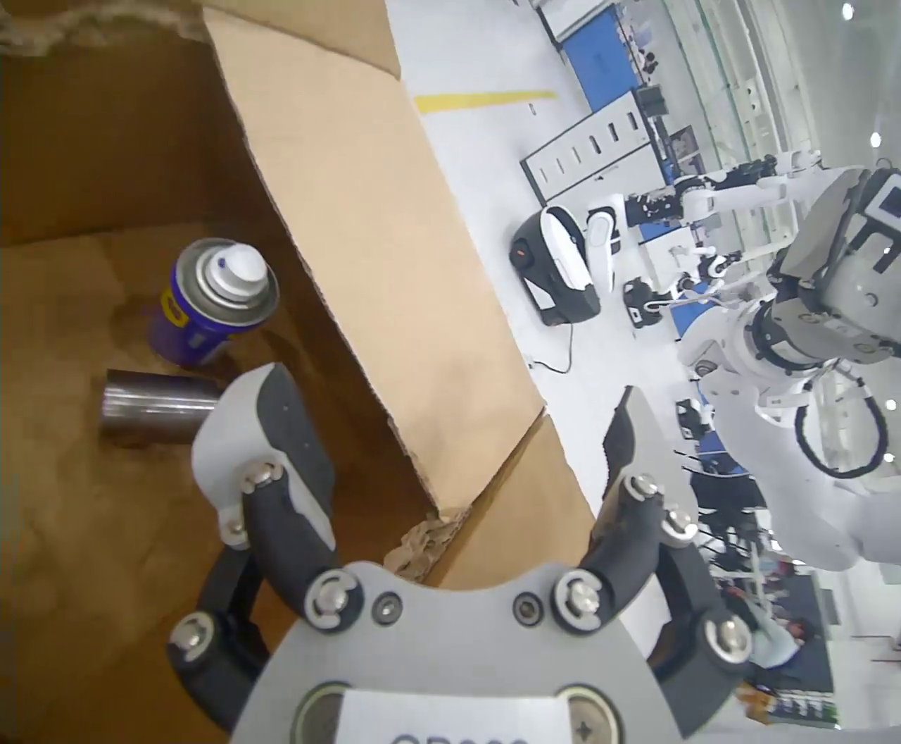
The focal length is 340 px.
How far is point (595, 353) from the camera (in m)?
2.891
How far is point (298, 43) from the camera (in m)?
0.138
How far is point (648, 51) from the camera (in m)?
4.833
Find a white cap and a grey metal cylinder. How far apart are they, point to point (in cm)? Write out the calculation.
White cap: at (238, 270), depth ≈ 16.4 cm
Grey metal cylinder: at (154, 415), depth ≈ 17.3 cm
Offset across the image ≈ 9.2 cm
Depth offset = 17.3 - 16.4 = 0.9 cm
Distance = sqrt(offset across the image^2 + depth offset^2) = sqrt(9.2^2 + 0.9^2) = 9.2 cm
